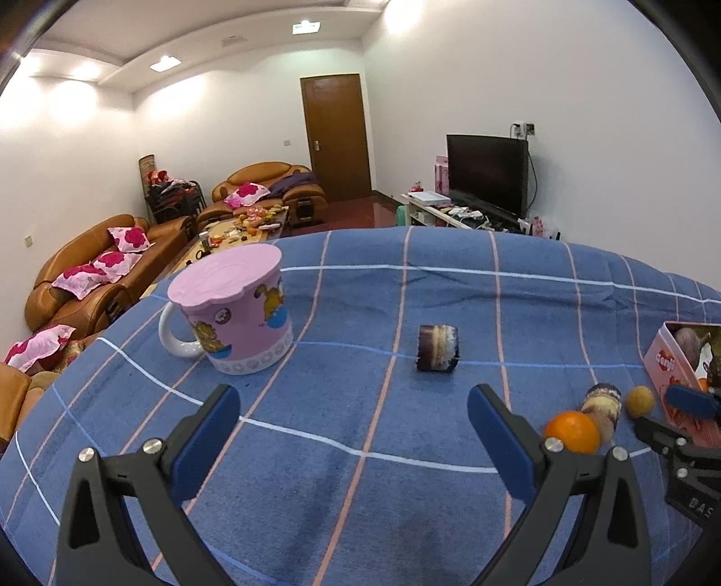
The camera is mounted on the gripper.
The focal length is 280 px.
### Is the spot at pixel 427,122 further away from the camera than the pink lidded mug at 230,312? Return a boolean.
true

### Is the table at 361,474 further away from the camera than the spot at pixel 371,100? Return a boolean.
false

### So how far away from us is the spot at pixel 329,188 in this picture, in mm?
3939 millimeters

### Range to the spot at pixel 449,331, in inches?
7.5 inches

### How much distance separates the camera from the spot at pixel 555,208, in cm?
110.2 centimeters

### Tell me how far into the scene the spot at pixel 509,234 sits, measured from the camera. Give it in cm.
25.6 centimeters

